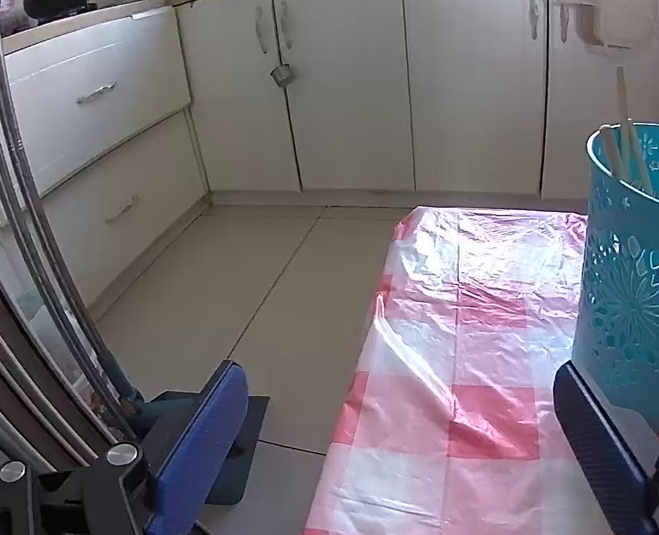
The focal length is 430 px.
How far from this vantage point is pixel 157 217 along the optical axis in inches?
50.40

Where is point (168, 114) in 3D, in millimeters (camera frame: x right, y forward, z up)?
(-513, 1224, 464)

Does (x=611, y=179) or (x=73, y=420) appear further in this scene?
(x=73, y=420)

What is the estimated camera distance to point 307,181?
1362 millimetres

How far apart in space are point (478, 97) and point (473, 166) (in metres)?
0.205

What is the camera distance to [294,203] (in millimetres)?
1432

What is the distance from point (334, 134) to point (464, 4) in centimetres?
52.9

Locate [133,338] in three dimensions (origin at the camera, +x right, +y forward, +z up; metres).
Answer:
(-0.511, 1.032, -0.183)

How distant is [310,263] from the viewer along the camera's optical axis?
1166 millimetres

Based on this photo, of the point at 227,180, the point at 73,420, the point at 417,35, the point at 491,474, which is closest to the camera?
the point at 491,474

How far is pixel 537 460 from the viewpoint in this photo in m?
0.208

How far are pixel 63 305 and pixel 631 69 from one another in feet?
4.118

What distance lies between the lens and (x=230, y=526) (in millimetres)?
615

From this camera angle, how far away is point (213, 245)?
1322 mm

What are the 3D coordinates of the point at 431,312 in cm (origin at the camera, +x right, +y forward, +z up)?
(7.7, 32.2, -3.5)

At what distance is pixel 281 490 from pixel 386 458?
518mm

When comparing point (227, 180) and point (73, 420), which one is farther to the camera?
point (227, 180)

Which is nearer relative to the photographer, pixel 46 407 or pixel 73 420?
pixel 46 407

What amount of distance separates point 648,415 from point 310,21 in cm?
116.8

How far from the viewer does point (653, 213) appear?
134mm

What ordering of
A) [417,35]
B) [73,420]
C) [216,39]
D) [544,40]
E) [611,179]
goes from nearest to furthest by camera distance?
[611,179] → [73,420] → [544,40] → [417,35] → [216,39]

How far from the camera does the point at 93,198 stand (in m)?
1.012

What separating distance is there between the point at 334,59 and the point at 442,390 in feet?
3.444
